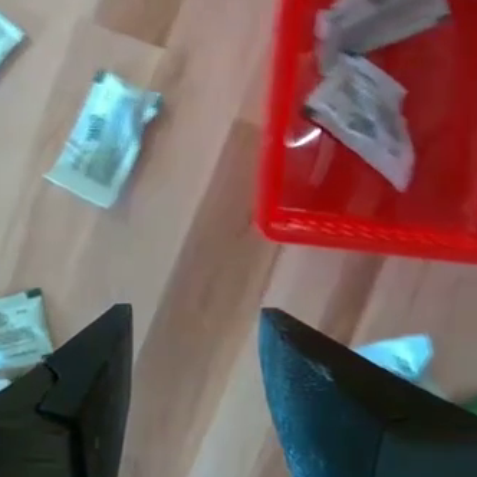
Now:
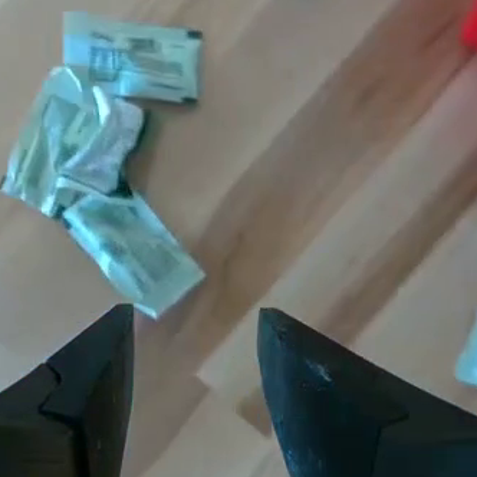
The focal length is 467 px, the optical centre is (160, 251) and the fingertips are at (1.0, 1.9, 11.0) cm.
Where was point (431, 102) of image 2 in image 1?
[268, 281]
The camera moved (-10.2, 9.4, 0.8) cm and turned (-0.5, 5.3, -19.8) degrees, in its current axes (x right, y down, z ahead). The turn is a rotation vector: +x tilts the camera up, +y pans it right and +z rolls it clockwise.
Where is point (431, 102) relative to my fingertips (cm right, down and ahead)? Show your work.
Same point in image 1: (268, 281)
Lens distortion: small
Corrected for the turn = (268, 281) rotated by (0.5, -5.3, 19.8) degrees = (209, 303)
Parallax in x = 209 - 431 = -222 px
Pixels from centre = 209 - 160 = 49 px
Depth = (focal length * move right - pixels from centre * move ahead) / parallax = (467 * (-10.2) - 49 * 0.8) / (-222) = (-4763.4 - 39.2) / (-222) = -4802.6 / (-222) = 21.6 cm
Right of the camera ≈ 12.7 cm
Down from the camera ≈ -7.0 cm
From the fingertips = (right, down, depth) - fingertips = (12.7, -7.0, 21.6) - (1.0, 1.9, 11.0) = (11.7, -8.9, 10.6) cm
Would closing now pinch that exact spot? no
